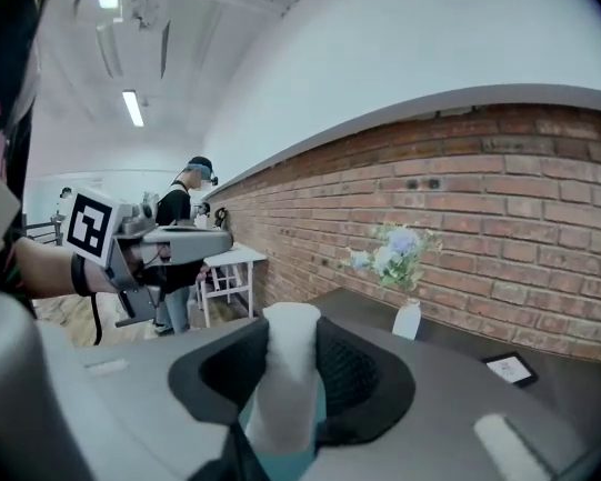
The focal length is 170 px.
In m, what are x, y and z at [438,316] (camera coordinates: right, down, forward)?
(0.451, 0.248, 0.435)

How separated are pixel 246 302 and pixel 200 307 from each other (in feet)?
1.618

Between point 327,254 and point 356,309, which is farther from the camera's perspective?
point 327,254

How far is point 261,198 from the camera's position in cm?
131.6

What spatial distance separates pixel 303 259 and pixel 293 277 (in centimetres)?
16.0

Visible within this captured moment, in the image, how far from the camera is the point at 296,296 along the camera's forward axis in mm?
1028

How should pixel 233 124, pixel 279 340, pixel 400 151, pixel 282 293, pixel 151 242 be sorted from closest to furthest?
pixel 279 340 → pixel 151 242 → pixel 400 151 → pixel 282 293 → pixel 233 124

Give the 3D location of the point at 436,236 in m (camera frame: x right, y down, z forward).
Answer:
(0.423, -0.012, 0.444)

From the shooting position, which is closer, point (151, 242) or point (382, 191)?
point (151, 242)

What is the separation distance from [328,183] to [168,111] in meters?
3.510

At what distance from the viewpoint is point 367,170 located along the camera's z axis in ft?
1.996

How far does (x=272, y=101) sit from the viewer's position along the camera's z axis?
33.59 inches

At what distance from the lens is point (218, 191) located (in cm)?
238.6

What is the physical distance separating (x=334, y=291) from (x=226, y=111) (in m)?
2.387

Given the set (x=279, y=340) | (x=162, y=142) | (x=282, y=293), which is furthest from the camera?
(x=162, y=142)

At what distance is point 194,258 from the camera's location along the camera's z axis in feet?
0.537

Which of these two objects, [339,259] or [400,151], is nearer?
[400,151]

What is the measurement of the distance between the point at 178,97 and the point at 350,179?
3185 millimetres

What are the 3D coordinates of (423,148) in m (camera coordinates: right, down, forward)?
(0.405, -0.297, 0.434)

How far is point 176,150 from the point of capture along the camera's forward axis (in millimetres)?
2831

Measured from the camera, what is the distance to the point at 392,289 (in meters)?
0.564

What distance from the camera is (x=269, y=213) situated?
1225mm

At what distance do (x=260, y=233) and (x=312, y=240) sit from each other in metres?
0.624
